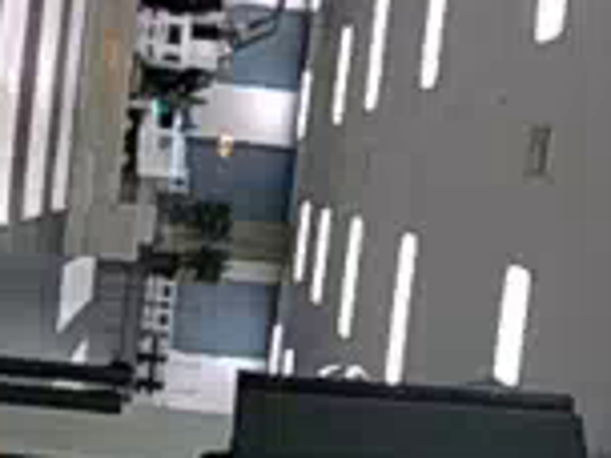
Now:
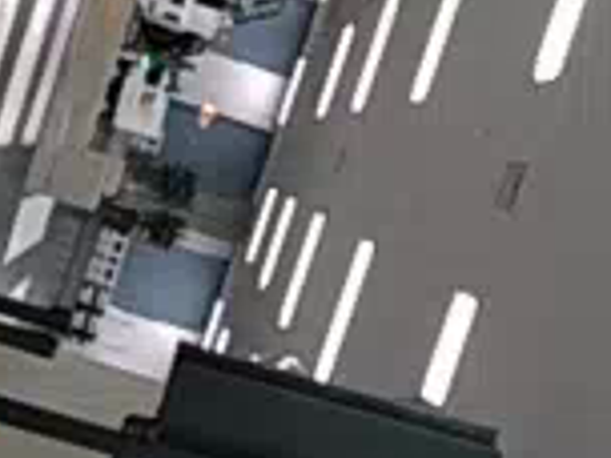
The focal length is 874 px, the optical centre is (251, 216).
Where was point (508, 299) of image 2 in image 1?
[555, 264]
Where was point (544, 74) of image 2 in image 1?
[546, 32]
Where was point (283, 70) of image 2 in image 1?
[291, 85]
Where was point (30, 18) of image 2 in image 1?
[34, 89]
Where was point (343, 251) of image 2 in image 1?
[388, 249]
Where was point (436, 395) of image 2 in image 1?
[507, 375]
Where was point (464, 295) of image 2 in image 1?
[516, 269]
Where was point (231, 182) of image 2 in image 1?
[263, 206]
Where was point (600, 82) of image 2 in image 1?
[602, 29]
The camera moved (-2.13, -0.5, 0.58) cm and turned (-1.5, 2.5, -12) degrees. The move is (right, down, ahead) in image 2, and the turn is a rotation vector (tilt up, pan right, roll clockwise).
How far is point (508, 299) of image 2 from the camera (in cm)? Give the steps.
In image 1: (555, 264)
Lens distortion: small
With the camera's turn undone = (555, 264) rotated by (1.5, -2.5, 12) degrees = (499, 298)
Shift in x = 499 - 508 = -9 px, too small to triangulate
Estimated depth ≈ 396.5 cm
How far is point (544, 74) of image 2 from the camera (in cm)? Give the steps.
In image 1: (546, 32)
Lens distortion: small
With the camera's turn undone = (546, 32) rotated by (1.5, -2.5, 12) degrees = (539, 72)
Shift in x = 539 - 544 = -5 px, too small to triangulate
Estimated depth ≈ 432.1 cm
